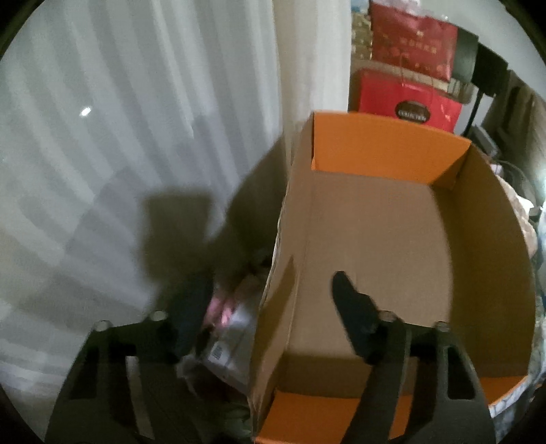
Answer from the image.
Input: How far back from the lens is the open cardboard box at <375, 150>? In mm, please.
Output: The camera is 235 millimeters from the open cardboard box at <375, 150>.
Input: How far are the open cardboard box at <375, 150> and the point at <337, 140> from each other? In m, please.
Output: Looks like 0.053 meters.
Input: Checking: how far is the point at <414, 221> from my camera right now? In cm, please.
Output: Close to 22.1 centimeters.
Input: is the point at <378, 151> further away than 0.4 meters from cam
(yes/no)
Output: no
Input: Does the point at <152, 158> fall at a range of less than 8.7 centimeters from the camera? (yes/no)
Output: no
